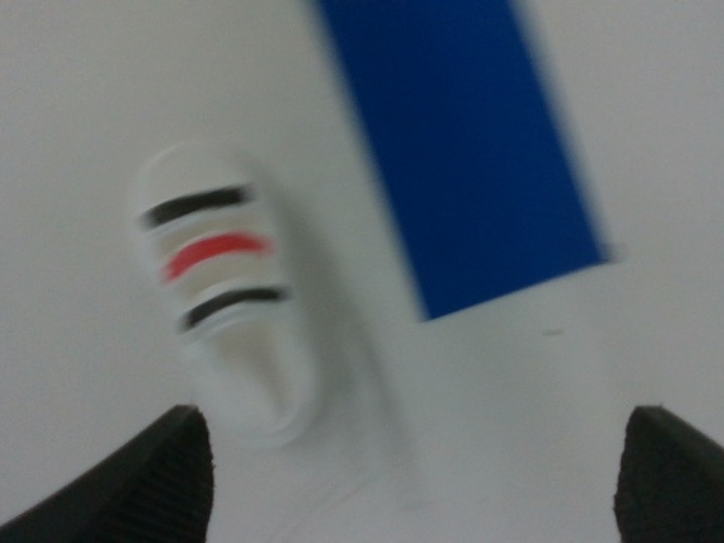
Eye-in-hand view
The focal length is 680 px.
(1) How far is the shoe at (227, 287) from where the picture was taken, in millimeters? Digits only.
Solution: 239
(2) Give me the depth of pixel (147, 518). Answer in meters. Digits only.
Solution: 0.090
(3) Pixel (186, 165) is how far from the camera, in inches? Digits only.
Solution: 9.7
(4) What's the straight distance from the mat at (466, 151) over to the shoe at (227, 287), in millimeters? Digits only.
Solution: 139
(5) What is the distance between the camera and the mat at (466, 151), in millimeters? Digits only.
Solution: 319
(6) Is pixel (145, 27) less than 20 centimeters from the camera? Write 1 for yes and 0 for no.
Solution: 0
